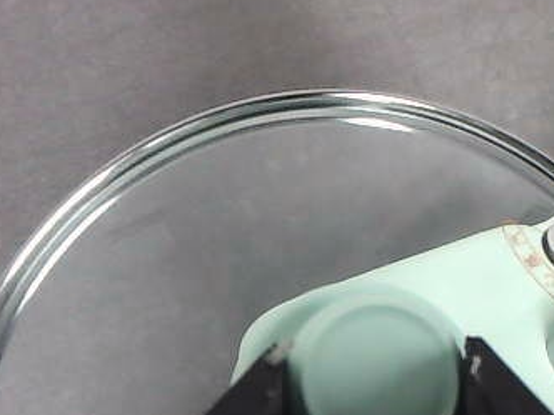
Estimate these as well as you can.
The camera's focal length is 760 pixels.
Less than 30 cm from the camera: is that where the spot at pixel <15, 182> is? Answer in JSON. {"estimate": false}
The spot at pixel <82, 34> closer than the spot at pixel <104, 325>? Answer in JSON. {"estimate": false}
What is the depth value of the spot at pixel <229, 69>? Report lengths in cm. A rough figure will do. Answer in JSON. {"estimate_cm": 50}
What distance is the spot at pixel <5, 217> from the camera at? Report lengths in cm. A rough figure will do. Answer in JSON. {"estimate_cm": 47}
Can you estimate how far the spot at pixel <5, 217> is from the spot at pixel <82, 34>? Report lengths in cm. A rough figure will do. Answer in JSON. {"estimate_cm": 13}
